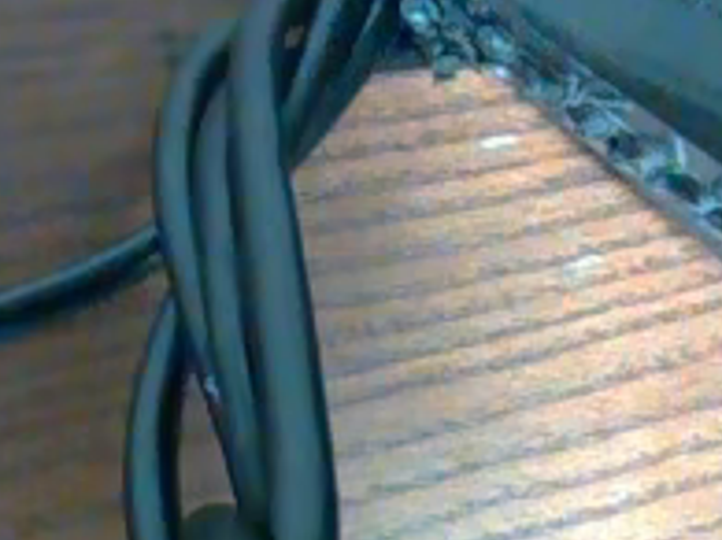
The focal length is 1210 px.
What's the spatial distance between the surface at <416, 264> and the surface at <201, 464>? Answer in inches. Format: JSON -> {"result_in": 1.3}
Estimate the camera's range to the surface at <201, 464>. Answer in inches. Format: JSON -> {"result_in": 5.0}
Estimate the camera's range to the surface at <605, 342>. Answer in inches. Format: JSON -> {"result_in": 5.7}
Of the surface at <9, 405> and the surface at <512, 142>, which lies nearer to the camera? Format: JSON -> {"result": "surface at <9, 405>"}
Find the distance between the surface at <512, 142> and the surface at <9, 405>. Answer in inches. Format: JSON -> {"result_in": 2.5}
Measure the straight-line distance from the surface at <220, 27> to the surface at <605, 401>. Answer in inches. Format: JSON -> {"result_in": 2.4}
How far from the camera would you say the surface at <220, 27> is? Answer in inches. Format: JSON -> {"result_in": 5.1}
